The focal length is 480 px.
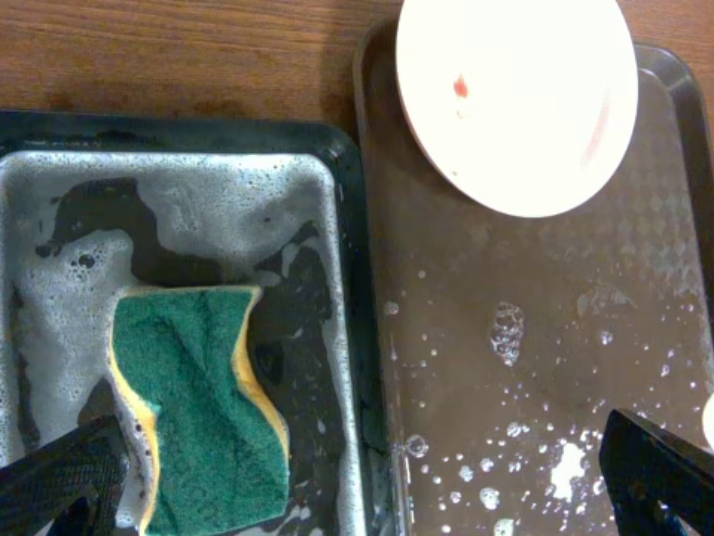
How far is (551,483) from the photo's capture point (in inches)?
12.40

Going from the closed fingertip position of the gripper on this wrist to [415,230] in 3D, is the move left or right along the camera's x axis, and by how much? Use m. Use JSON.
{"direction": "right", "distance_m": 0.036}

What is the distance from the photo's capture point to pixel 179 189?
26.3 cm

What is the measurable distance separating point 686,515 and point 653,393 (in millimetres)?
335

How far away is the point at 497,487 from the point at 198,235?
23.8 cm

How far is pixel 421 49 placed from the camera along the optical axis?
0.995 ft

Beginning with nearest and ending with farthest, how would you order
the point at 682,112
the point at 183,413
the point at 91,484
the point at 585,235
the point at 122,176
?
the point at 91,484 → the point at 183,413 → the point at 122,176 → the point at 585,235 → the point at 682,112

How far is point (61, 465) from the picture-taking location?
0.252 feet

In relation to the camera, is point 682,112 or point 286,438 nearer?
point 286,438

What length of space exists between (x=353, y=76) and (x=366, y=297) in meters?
0.14

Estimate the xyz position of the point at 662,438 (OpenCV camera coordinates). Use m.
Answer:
(0.050, 0.028, 0.077)

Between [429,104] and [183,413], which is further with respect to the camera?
[429,104]

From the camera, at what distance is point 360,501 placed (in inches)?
10.57

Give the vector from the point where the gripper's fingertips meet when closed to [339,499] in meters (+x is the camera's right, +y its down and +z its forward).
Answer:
(-0.011, 0.094, 0.171)

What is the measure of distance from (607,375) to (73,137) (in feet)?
1.20

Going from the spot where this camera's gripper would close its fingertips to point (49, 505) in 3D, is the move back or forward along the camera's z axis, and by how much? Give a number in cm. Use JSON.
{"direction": "back", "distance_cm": 2.1}

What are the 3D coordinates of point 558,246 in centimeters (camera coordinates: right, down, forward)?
(14.4, -1.5, 34.2)

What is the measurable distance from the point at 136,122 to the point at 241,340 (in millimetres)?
122

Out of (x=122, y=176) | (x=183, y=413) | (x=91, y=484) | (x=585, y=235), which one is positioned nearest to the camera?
(x=91, y=484)

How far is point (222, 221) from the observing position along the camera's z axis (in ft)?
0.88

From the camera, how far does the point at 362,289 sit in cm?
27.8

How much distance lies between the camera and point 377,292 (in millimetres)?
289

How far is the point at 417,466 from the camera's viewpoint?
28.8 cm

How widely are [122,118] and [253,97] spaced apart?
7.7cm

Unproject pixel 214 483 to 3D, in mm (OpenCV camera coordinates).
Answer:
(-67, 101, 227)

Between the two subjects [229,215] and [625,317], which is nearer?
[229,215]

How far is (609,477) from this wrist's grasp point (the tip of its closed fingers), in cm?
4.8
